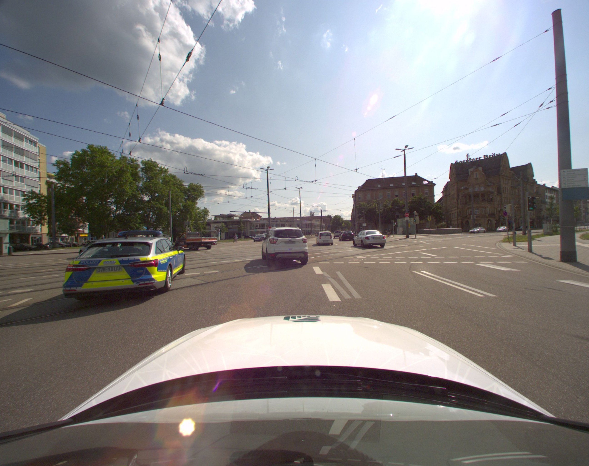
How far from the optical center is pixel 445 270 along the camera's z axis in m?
8.06

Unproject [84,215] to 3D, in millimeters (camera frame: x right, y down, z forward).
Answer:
(-43413, -3287, 44768)

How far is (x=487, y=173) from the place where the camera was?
78.8 metres

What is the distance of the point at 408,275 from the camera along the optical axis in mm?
7298

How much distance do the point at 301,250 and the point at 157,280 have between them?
5179mm

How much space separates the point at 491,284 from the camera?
19.4 ft

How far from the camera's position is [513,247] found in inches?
604

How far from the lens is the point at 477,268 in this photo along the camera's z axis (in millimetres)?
8282

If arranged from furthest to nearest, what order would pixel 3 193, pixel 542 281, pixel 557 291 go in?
pixel 3 193, pixel 542 281, pixel 557 291

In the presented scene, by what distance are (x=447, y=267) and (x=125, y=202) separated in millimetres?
54804

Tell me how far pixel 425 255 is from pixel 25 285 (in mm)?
16813

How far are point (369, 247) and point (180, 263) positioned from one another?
1429 centimetres

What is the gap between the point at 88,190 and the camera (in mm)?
47293

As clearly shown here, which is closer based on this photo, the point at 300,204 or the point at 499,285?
the point at 499,285

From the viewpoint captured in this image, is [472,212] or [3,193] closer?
[3,193]

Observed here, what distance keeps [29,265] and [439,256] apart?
24685 mm

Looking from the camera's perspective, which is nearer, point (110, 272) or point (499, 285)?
point (110, 272)

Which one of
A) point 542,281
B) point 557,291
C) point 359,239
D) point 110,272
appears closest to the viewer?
point 110,272

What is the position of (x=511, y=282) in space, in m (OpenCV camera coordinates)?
(5.87, 1.39, 6.08)

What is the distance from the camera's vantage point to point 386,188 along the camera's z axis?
7478cm

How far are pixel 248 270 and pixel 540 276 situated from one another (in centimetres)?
957

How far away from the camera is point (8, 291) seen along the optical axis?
21.2 ft

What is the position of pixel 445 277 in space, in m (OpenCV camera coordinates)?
(4.62, 1.41, 6.92)
